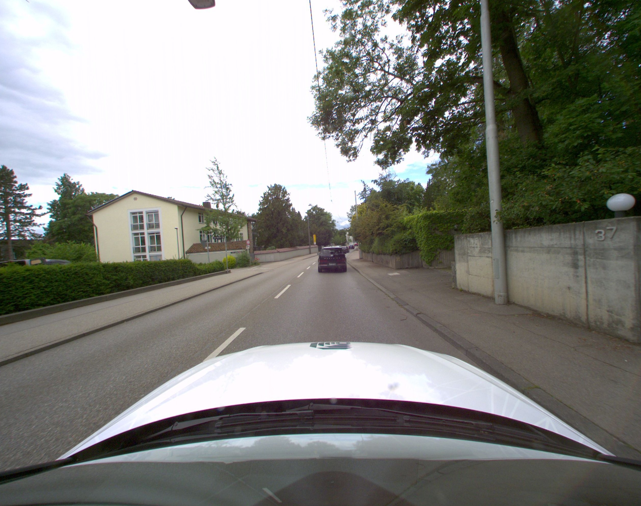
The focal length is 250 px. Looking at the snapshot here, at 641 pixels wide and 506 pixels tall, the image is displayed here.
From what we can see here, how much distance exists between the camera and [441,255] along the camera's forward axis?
42.1ft

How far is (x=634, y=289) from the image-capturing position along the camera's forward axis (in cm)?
306

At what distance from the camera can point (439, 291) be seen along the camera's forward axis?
23.6 feet

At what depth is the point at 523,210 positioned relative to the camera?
4.64m

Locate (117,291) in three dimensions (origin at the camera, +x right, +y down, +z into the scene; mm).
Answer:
(-8218, 1525, 10310)

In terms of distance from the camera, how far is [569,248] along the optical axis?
383cm

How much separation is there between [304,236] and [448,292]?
53988 mm

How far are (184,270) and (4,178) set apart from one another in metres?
54.9

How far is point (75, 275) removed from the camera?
884cm

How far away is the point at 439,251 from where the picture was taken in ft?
42.1

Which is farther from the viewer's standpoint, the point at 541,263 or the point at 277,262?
the point at 277,262

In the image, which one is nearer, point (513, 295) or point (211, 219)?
point (513, 295)

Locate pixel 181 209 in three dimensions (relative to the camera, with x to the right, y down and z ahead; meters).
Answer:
(-18.39, -5.72, 33.24)

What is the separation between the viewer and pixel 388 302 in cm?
678

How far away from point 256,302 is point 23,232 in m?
63.7

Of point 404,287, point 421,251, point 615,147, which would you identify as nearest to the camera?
point 615,147

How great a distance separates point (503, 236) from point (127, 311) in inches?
390

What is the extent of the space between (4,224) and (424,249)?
6834cm

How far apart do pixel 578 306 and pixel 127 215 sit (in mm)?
42169

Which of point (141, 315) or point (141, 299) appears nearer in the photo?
point (141, 315)

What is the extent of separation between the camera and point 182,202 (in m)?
38.8

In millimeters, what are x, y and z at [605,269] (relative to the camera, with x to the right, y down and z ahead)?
(3967, 233, 3344)

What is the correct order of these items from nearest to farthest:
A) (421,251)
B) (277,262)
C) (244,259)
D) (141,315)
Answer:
1. (141,315)
2. (421,251)
3. (244,259)
4. (277,262)
